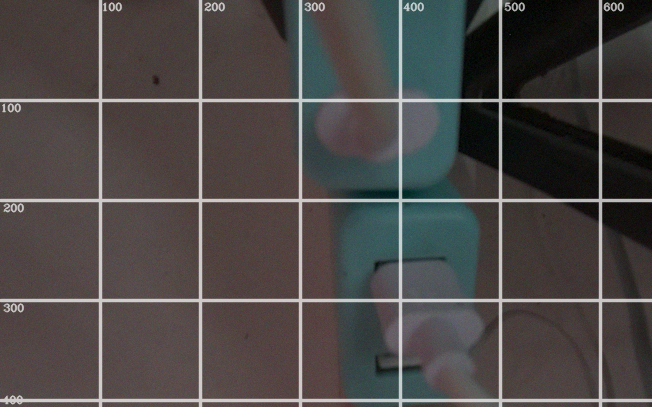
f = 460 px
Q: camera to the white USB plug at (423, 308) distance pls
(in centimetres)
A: 7.6 centimeters
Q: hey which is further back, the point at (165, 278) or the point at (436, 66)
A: the point at (165, 278)
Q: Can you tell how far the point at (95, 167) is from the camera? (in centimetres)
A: 14.7 centimeters
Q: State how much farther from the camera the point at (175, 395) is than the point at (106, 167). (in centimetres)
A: 2.4 centimeters
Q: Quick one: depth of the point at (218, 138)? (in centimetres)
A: 14.6 centimeters
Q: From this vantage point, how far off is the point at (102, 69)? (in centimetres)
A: 14.0 centimeters
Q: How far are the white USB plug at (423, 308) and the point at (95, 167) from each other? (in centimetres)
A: 11.3 centimeters
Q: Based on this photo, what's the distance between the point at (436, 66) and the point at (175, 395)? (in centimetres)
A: 15.0 centimeters
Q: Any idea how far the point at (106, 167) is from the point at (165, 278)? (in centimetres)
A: 3.6 centimeters
